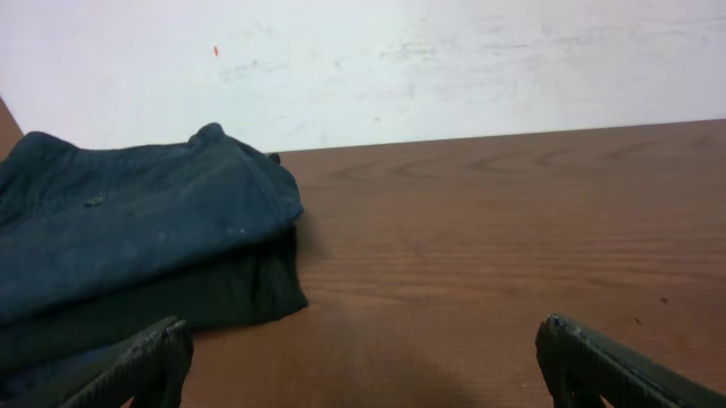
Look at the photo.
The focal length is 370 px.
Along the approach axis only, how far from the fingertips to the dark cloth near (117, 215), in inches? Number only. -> 6.8
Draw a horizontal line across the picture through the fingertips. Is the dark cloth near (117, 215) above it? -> yes
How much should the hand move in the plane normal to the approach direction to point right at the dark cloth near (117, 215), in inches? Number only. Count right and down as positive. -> (-7.4, 2.2)
